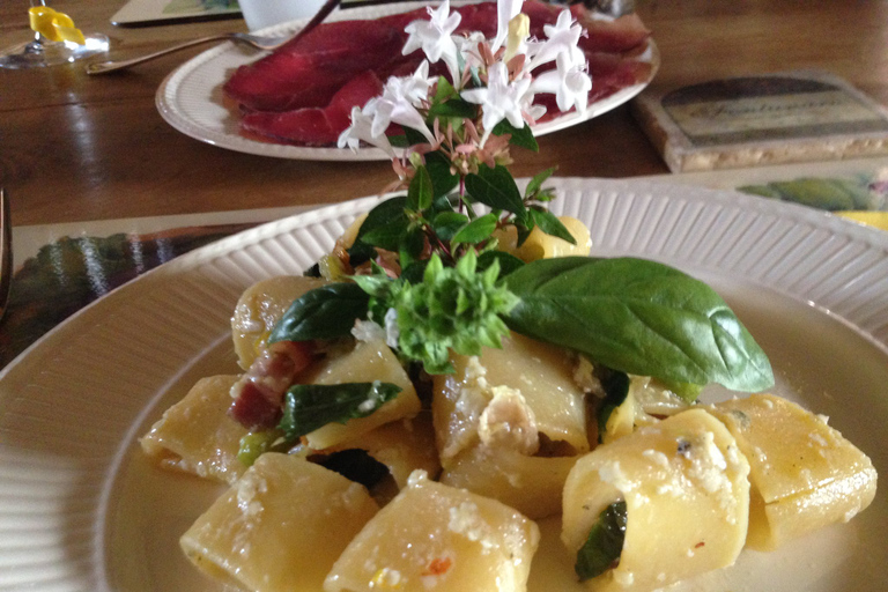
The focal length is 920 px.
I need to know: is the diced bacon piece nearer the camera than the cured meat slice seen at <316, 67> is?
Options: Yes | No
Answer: Yes
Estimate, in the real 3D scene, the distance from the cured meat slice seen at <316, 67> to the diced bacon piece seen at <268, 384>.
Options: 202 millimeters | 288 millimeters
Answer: 288 millimeters
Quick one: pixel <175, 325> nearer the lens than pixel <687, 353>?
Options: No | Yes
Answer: No
